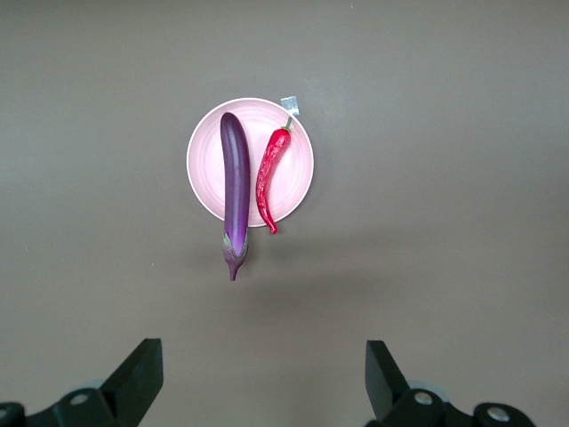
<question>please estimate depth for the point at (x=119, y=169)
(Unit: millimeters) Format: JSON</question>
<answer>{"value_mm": 567}</answer>
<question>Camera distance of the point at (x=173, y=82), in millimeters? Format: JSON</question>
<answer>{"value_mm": 543}</answer>
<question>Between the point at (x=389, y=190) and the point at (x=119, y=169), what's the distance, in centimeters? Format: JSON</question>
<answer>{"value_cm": 44.4}</answer>
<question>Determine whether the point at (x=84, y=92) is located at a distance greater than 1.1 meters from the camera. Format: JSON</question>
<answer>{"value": false}</answer>
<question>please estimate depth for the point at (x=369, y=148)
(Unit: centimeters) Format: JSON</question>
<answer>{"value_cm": 54.5}</answer>
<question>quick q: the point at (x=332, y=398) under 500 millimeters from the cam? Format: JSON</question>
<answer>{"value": false}</answer>
